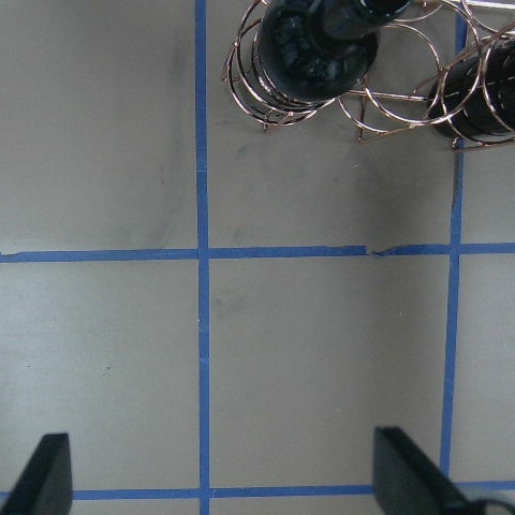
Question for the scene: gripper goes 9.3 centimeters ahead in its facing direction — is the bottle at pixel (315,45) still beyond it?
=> yep
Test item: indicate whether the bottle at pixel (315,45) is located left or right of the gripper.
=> right
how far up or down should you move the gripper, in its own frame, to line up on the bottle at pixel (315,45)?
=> up: 16.4 centimeters
